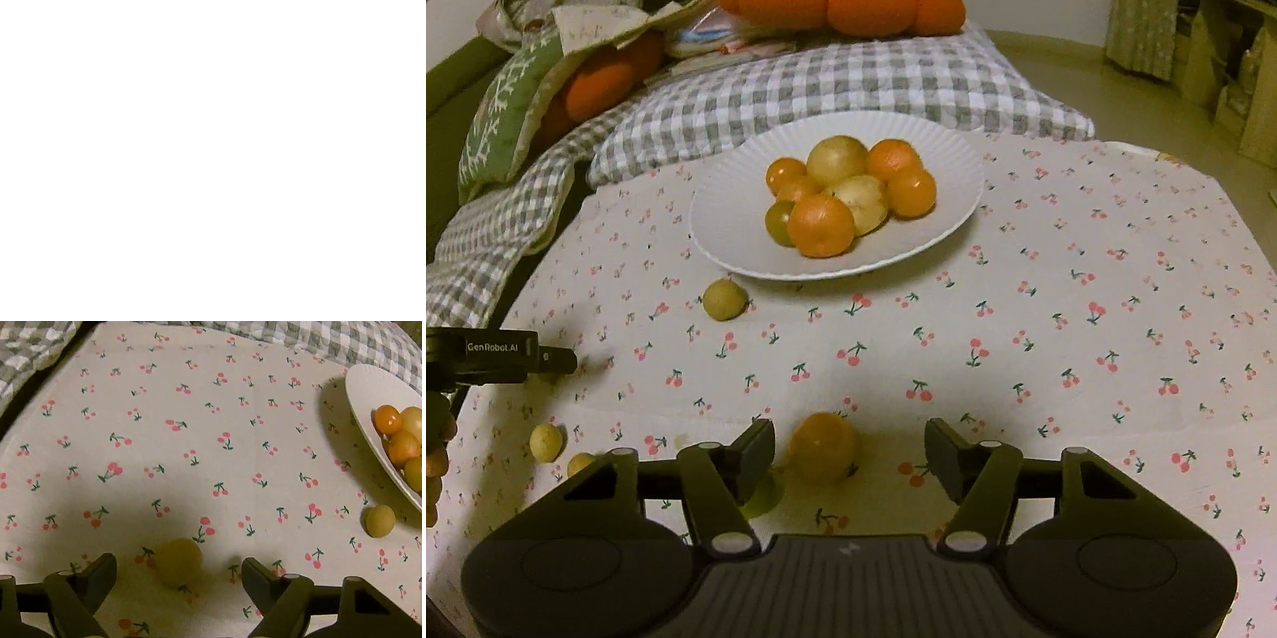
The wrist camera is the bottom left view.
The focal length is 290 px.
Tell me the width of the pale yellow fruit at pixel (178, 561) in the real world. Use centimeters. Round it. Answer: 3 cm
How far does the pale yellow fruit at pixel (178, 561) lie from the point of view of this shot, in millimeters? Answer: 153 mm
